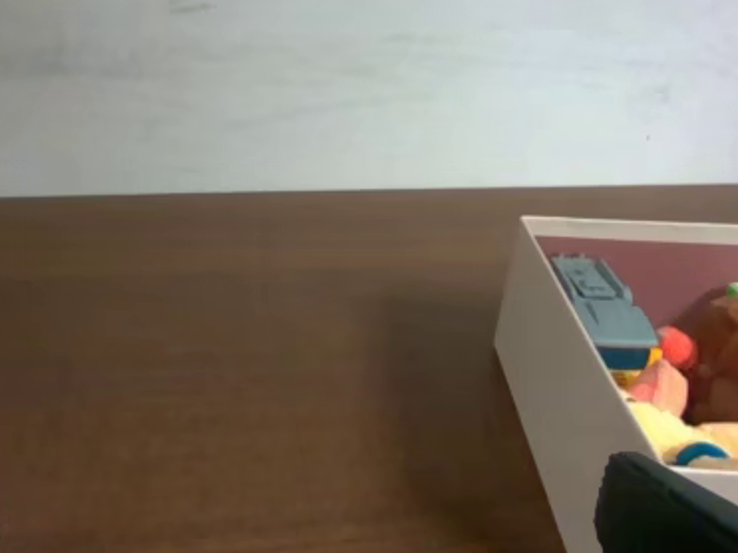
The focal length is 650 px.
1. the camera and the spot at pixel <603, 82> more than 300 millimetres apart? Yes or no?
Yes.
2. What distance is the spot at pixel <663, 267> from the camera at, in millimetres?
Roughly 409 millimetres.
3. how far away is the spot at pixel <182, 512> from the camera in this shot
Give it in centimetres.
Roughly 29.7 centimetres.
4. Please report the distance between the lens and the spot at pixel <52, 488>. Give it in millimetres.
Roughly 300 millimetres.
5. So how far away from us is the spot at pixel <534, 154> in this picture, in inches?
Roughly 25.9 inches.
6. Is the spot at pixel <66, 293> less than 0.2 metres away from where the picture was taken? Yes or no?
No.
